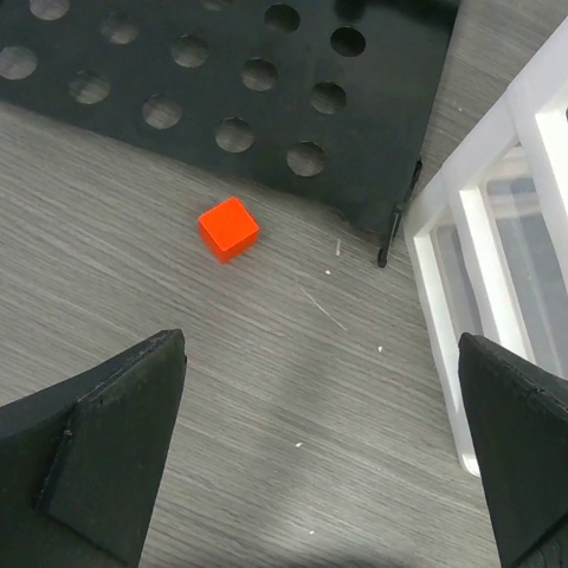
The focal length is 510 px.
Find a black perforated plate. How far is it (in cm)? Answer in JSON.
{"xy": [275, 91], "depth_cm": 32.6}
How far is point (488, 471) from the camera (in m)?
0.12
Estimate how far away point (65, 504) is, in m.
0.08
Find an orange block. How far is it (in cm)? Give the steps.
Location: (230, 227)
Opposite edges: (207, 244), (249, 213)
Size in pixels = sqrt((249 - 207)^2 + (244 - 213)^2) = 52 px
Actual size: about 2.9 cm
Depth = focal length * actual size / size in pixels = 510 * 2.9 / 52 = 28.4 cm
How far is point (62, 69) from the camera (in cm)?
30.1
